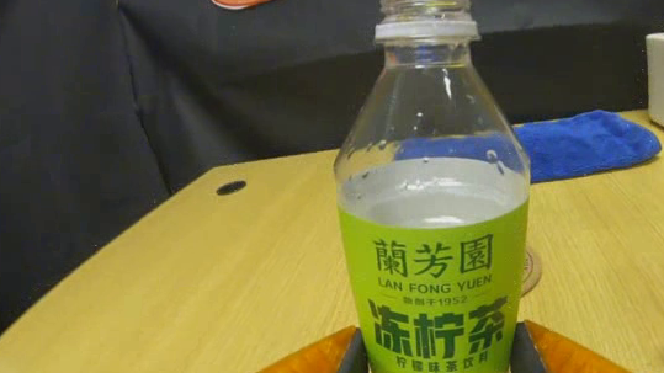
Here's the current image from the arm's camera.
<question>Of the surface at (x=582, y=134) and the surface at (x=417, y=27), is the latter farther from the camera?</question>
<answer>no</answer>
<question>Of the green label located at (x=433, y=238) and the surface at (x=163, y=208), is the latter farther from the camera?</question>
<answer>yes</answer>
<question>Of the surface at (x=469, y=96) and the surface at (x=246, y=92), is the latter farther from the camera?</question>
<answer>yes</answer>
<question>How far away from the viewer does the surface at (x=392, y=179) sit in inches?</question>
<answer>3.9 in</answer>
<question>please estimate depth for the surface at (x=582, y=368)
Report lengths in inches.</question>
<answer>3.6 in</answer>
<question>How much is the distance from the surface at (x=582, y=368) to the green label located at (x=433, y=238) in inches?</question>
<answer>2.7 in</answer>
